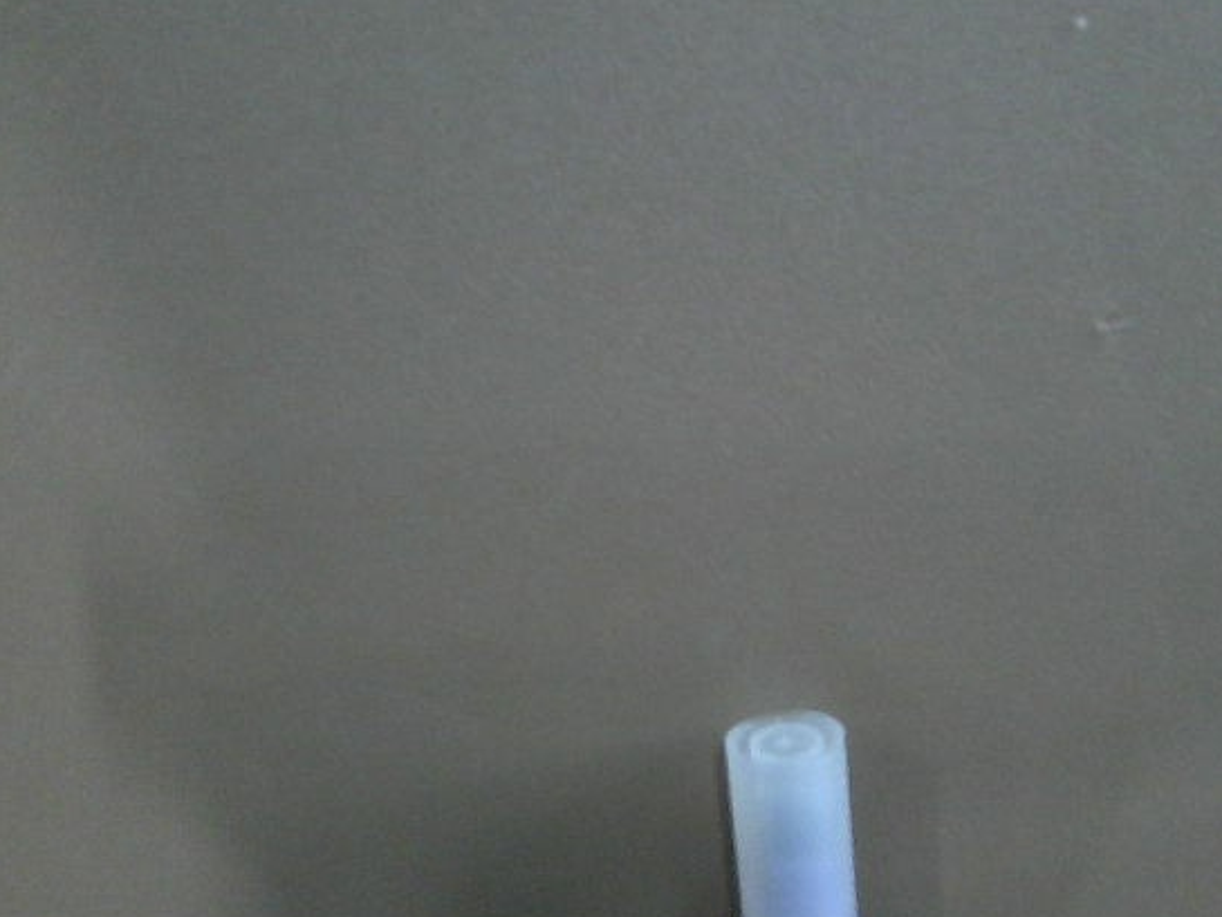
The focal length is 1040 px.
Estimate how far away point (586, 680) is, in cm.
14.1
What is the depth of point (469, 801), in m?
0.145
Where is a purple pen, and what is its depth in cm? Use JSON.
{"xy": [788, 776], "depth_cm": 13.2}
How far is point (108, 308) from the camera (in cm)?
13.0
